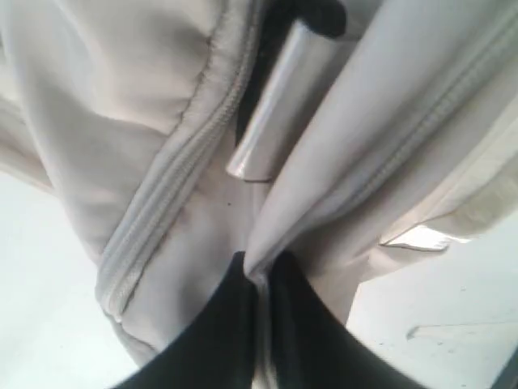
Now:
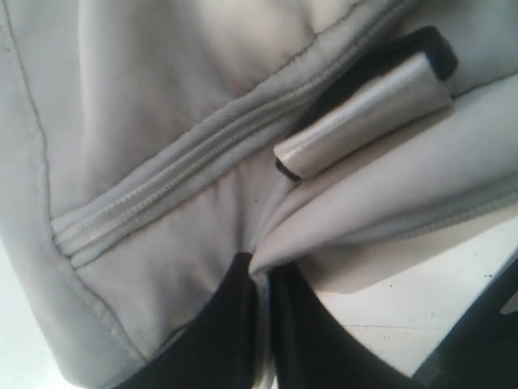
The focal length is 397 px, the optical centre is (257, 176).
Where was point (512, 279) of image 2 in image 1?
out of view
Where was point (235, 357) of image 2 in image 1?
on the gripper
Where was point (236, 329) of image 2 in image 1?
on the gripper
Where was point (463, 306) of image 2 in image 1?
out of view
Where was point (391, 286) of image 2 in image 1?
[457, 288]
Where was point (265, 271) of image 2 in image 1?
on the gripper
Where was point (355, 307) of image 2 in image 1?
[428, 309]
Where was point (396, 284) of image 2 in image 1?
[462, 286]
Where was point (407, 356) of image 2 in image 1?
[488, 344]
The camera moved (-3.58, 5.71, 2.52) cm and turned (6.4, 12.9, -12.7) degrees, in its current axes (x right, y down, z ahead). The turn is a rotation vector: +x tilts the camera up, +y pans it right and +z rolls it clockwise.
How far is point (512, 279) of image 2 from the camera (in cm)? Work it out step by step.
In image 1: out of view, so can't triangulate
Depth by eye ≈ 23.6 cm
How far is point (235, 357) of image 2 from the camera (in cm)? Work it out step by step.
In image 1: it moves with the camera, so can't triangulate
Depth by eye ≈ 7.0 cm
